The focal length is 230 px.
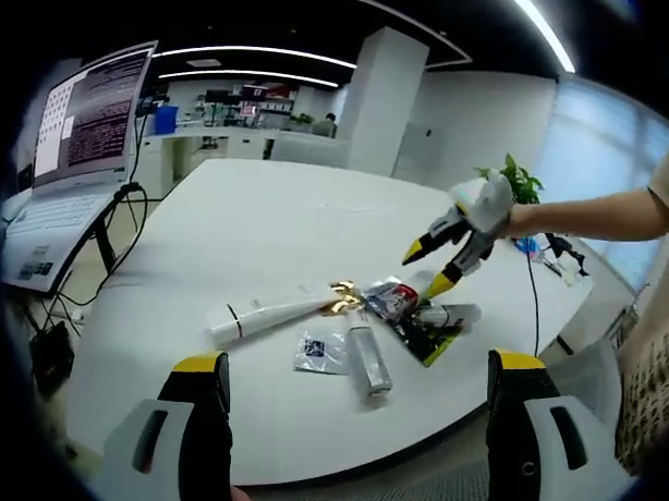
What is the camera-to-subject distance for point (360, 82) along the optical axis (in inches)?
91.88

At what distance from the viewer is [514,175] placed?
806 millimetres

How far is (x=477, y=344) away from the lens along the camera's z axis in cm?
29.3

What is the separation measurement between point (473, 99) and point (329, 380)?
10.926ft

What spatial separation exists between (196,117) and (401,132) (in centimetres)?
489.6

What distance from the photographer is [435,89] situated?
8.690ft

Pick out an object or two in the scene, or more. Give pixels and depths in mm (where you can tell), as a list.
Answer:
- clear sachet (319, 351)
- long white tube (266, 313): 255 mm
- potted plant (509, 183)
- green-black sachet (429, 338): 292 mm
- white table (253, 218): 497 mm
- laptop (78, 131)

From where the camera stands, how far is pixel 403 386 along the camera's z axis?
0.736 ft

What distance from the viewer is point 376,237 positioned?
0.541 meters

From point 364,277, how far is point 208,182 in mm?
596

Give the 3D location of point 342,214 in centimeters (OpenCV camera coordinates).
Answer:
(2.2, -9.9, 62.0)

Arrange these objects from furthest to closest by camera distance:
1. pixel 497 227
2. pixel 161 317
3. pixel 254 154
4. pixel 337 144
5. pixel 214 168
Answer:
1. pixel 254 154
2. pixel 337 144
3. pixel 214 168
4. pixel 497 227
5. pixel 161 317

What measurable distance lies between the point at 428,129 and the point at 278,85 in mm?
4529

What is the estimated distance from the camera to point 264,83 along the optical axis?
15.822ft

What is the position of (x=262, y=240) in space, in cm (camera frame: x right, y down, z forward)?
(-14.0, -2.0, 43.0)

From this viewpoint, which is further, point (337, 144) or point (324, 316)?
point (337, 144)

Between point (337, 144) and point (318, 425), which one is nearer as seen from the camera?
point (318, 425)

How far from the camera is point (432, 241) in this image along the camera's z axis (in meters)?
0.335
